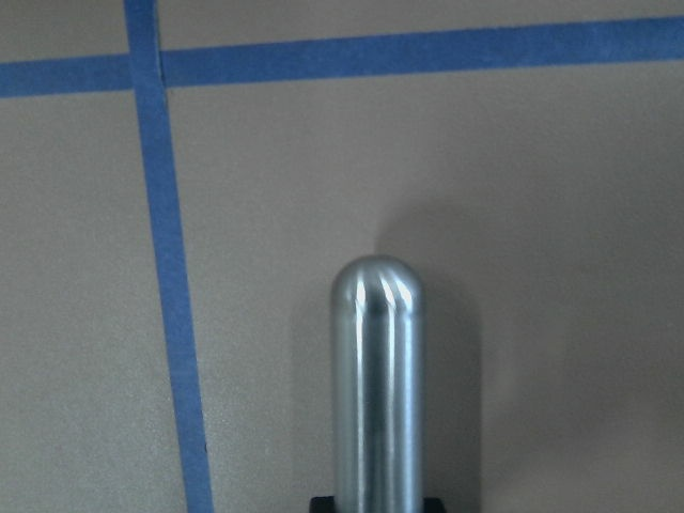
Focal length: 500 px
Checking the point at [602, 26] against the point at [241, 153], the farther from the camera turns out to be the point at [241, 153].
